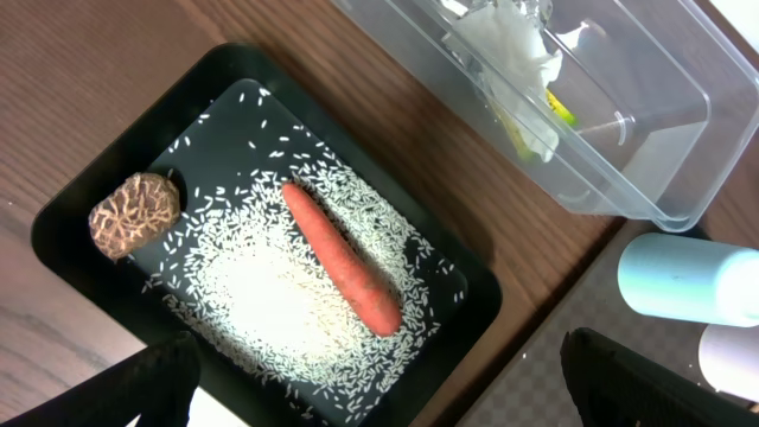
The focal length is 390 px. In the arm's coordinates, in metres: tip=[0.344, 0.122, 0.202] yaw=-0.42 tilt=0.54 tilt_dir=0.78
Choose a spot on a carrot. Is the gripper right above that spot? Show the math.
Carrot: pixel (362, 288)
Where the gripper would land: (323, 270)
Error right in the picture ≈ 0.027 m
Error up in the picture ≈ -0.012 m
Picture right, in the arm's axes = (cos(yaw), sin(yaw)) = (cos(-0.42), sin(-0.42)) = (0.913, -0.408)
Picture up, in the arm's axes = (-sin(yaw), cos(yaw)) = (0.408, 0.913)
Move = error right * picture right + error up * picture up = 0.027 * (0.913, -0.408) + (-0.012) * (0.408, 0.913) = (0.020, -0.022) m
Target = tip + move = (0.344, 0.122) + (0.020, -0.022) = (0.364, 0.100) m
Length of the move = sqrt(0.020^2 + (-0.022)^2) = 0.030 m
Lined up (within 0.02 m)? 0.030 >= 0.02, so no
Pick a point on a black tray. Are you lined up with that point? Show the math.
Black tray: pixel (107, 280)
Where the gripper would land: (323, 270)
Error right in the picture ≈ -0.149 m
Error up in the picture ≈ -0.007 m
Picture right, in the arm's axes = (cos(yaw), sin(yaw)) = (cos(-0.42), sin(-0.42)) = (0.913, -0.408)
Picture up, in the arm's axes = (-sin(yaw), cos(yaw)) = (0.408, 0.913)
Move = error right * picture right + error up * picture up = -0.149 * (0.913, -0.408) + (-0.007) * (0.408, 0.913) = (-0.139, 0.054) m
Target = tip + move = (0.344, 0.122) + (-0.139, 0.054) = (0.205, 0.176) m
Length of the move = sqrt((-0.139)^2 + 0.054^2) = 0.149 m
Lined up (within 0.02 m)? 0.149 >= 0.02, so no
